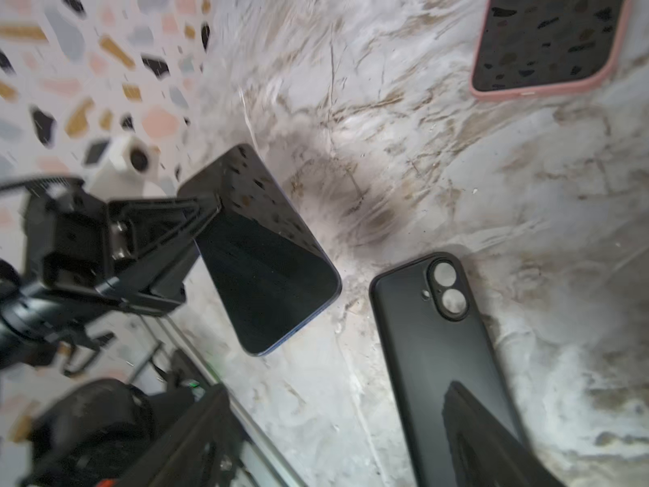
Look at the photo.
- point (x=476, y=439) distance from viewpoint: 7.2 cm.
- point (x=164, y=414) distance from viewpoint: 32.1 cm.
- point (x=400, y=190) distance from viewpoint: 21.9 cm.
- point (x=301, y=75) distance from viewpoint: 31.8 cm.
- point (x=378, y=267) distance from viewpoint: 22.5 cm.
